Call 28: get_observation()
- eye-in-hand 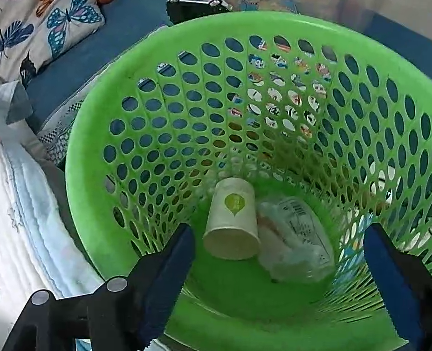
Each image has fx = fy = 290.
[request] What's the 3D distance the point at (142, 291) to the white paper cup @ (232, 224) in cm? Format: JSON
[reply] {"value_cm": 23.5}
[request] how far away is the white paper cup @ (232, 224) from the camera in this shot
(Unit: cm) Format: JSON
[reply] {"value_cm": 30.8}
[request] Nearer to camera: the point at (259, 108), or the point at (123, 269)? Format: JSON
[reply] {"value": "point at (123, 269)"}
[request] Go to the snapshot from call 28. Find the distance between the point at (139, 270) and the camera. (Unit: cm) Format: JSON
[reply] {"value_cm": 8.7}
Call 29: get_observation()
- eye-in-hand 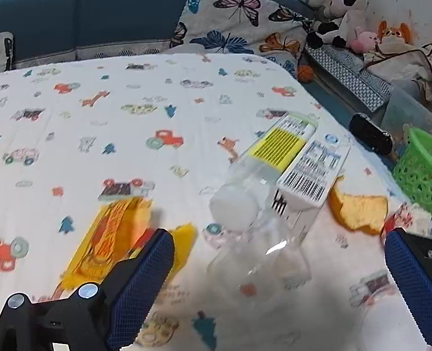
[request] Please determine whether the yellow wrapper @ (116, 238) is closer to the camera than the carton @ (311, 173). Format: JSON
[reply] {"value": true}
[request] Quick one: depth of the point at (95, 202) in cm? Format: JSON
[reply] {"value_cm": 26.3}
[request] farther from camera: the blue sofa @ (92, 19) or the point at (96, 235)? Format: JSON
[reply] {"value": "blue sofa @ (92, 19)"}
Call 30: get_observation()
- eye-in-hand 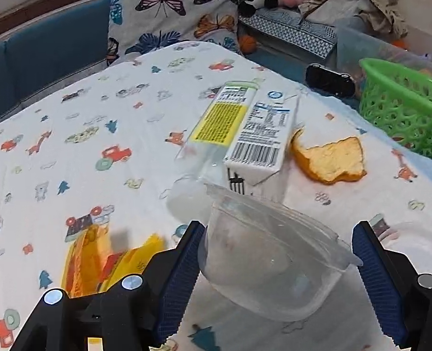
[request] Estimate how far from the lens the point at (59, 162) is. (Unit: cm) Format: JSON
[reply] {"value_cm": 31.9}
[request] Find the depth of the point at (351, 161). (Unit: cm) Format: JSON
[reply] {"value_cm": 25.3}
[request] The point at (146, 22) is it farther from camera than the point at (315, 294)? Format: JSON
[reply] {"value": true}
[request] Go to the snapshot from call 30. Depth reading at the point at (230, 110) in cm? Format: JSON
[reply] {"value_cm": 26.2}
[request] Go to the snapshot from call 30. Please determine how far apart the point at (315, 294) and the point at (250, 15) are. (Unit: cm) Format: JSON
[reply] {"value_cm": 134.5}
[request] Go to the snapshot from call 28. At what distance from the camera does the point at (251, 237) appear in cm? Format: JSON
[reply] {"value_cm": 31.3}
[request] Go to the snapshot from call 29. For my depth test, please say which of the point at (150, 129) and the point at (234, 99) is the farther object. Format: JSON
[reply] {"value": "point at (234, 99)"}
